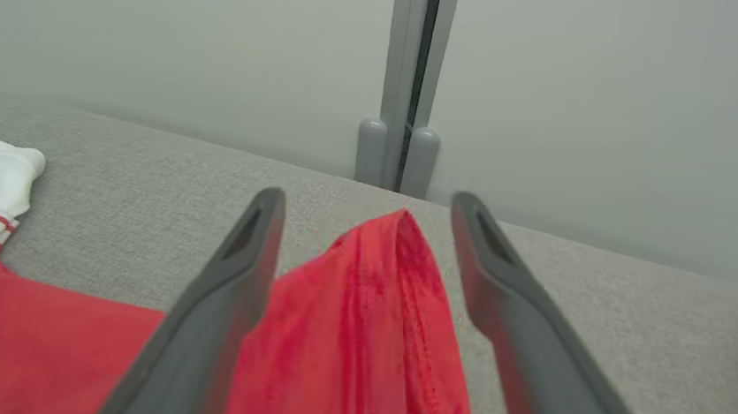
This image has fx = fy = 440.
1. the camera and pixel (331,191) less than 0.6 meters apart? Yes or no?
Yes
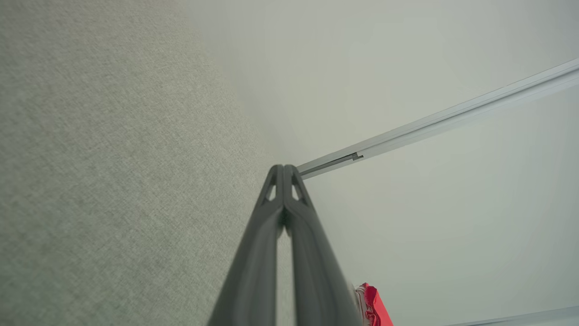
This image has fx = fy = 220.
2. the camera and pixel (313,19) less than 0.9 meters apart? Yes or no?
Yes
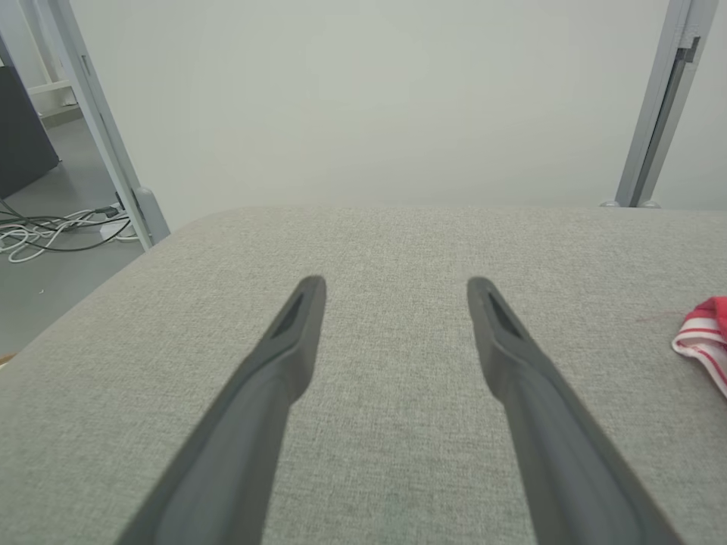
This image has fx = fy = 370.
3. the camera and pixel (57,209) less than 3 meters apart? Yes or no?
Yes
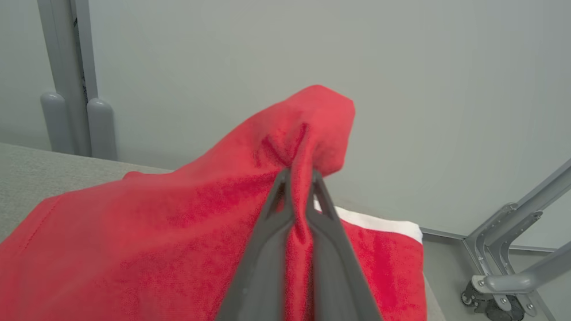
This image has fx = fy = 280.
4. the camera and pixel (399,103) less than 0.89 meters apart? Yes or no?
Yes
